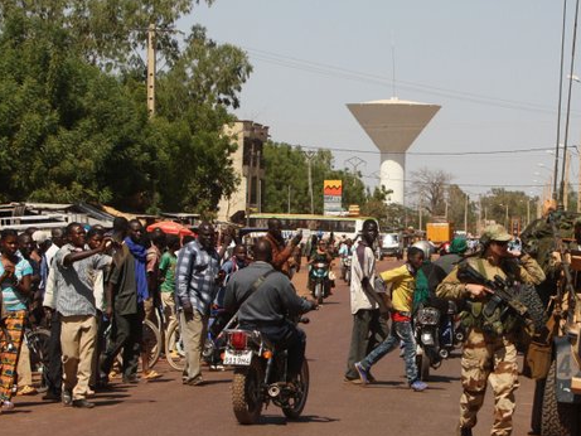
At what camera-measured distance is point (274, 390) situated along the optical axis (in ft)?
40.3

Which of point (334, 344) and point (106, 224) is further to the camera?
point (106, 224)

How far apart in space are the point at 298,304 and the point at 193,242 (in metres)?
4.12

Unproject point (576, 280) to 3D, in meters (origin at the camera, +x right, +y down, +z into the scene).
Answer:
(2.69, 0.59, 12.37)

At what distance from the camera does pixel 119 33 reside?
218 ft

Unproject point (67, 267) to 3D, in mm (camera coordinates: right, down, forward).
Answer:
(-2274, 508, 13692)

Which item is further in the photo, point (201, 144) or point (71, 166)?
point (201, 144)

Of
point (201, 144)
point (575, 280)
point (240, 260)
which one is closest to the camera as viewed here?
point (575, 280)

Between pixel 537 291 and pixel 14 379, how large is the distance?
5395 mm

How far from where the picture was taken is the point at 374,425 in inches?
492

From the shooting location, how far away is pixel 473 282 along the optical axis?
35.4 ft

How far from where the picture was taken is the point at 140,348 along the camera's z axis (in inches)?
646

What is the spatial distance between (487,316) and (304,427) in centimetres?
244

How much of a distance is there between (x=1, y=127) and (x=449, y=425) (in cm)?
2458

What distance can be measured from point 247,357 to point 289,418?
47.1 inches

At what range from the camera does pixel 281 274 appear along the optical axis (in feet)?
41.5

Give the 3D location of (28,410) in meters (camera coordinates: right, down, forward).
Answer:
(-2.66, 1.96, 13.67)

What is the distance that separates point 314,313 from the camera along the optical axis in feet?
104

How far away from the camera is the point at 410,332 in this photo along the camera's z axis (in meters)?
15.9

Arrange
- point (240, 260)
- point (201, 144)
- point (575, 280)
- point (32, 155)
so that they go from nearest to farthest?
point (575, 280) → point (240, 260) → point (32, 155) → point (201, 144)

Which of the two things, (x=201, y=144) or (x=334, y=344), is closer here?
(x=334, y=344)

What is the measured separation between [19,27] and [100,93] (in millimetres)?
3642

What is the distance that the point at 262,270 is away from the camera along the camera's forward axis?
1253 cm
